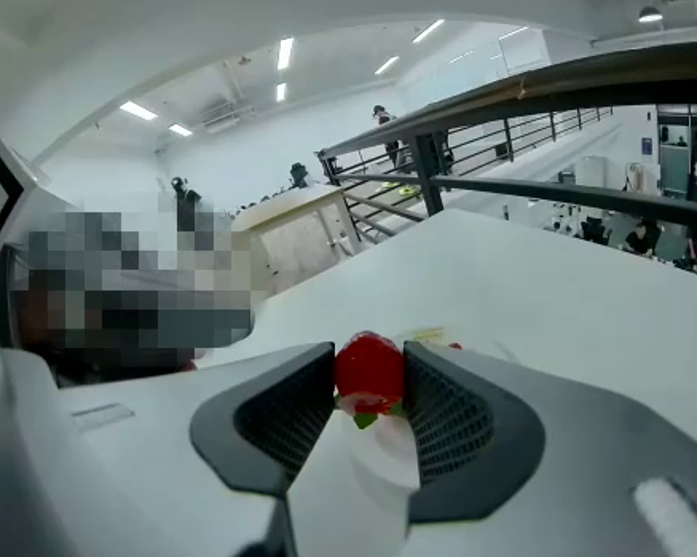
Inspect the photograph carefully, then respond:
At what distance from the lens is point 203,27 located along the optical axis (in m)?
1.168

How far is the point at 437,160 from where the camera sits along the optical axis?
8.050ft

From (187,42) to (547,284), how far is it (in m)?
2.659

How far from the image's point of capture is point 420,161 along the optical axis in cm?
72.3

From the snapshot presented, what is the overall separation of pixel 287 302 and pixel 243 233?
3.534 ft

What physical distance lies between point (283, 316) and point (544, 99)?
590 millimetres

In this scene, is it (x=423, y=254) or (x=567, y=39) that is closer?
(x=423, y=254)

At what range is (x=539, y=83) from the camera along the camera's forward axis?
9.44 inches

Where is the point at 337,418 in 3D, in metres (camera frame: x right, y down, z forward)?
(-0.013, 0.140, 0.232)

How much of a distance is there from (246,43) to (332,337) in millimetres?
2439

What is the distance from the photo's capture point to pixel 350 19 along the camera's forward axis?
4.828ft

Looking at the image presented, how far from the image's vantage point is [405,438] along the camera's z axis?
7.21 inches

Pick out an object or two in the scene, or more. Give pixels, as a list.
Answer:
- plate (468, 345)

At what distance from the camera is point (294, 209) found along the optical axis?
4.583 ft

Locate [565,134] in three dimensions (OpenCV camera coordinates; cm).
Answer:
(417.0, -255.8, 297.5)

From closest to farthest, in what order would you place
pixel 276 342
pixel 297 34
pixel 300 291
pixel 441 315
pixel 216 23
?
pixel 441 315 → pixel 276 342 → pixel 300 291 → pixel 216 23 → pixel 297 34

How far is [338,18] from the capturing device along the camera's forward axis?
1428mm

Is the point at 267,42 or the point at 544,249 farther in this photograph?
the point at 267,42
